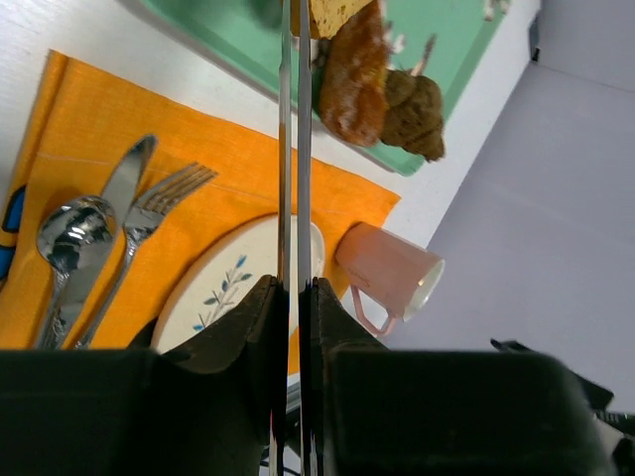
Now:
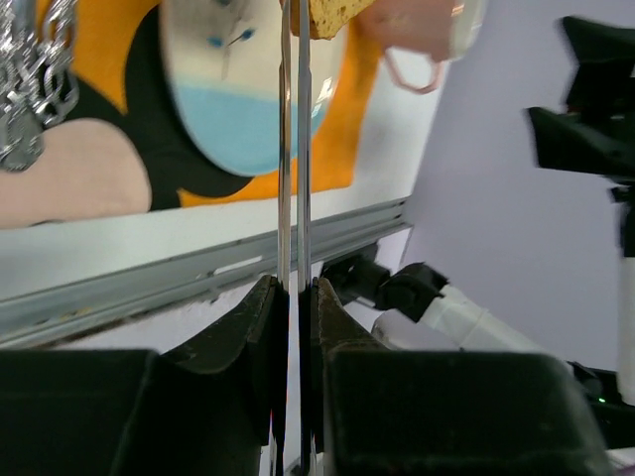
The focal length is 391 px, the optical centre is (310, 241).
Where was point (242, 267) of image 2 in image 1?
hidden
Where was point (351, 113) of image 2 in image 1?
hidden
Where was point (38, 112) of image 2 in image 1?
hidden
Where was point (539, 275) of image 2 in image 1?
hidden
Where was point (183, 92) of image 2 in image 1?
hidden
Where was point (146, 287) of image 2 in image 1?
out of view
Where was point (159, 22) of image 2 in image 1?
[152, 329]
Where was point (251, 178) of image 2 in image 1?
hidden
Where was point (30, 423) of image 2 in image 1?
on the gripper
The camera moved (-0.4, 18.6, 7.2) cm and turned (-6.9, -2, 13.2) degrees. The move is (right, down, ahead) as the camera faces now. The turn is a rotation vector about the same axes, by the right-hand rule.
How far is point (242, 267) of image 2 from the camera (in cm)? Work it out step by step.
Match in image 1: hidden, so can't triangulate
Depth ≈ 41.1 cm
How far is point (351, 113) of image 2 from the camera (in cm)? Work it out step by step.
Match in image 1: hidden, so can't triangulate
Depth ≈ 46.1 cm
